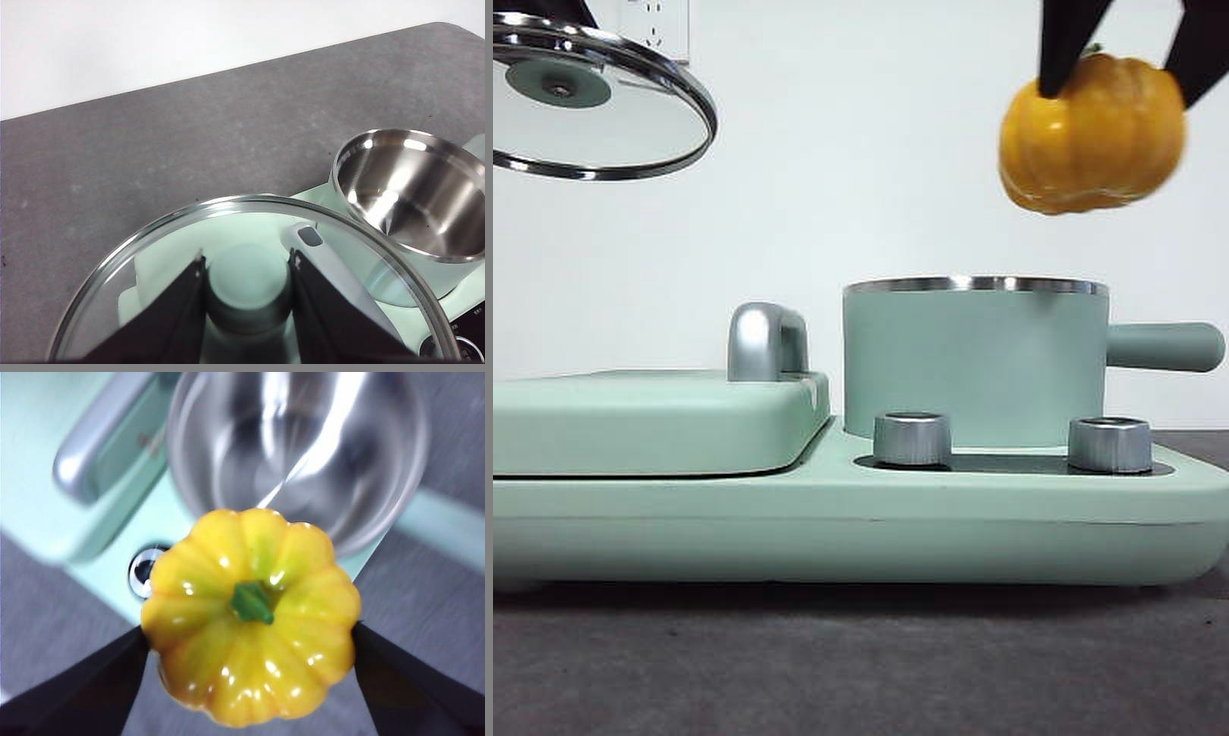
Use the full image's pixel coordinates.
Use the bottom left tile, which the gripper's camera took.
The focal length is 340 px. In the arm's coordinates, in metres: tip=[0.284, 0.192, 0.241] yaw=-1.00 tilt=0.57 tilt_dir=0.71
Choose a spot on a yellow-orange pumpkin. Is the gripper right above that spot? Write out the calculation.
Yellow-orange pumpkin: at (250, 615)
Spot straight below the gripper: (250, 634)
Offset right in the picture ≈ 0.001 m
Offset up in the picture ≈ 0.007 m
Picture right, in the arm's axes = (cos(yaw), sin(yaw)) = (cos(-1.00), sin(-1.00)) = (0.540, -0.841)
Picture up, in the arm's axes = (-sin(yaw), cos(yaw)) = (0.841, 0.540)
Move = offset right * picture right + offset up * picture up = 0.001 * (0.540, -0.841) + 0.007 * (0.841, 0.540) = (0.006, 0.003) m
Goal = tip + move = (0.284, 0.192) + (0.006, 0.003) = (0.290, 0.195) m
Distance to move = sqrt(0.006^2 + 0.003^2) = 0.007 m
Lined up (within 0.02 m)? 0.007 < 0.02, so yes
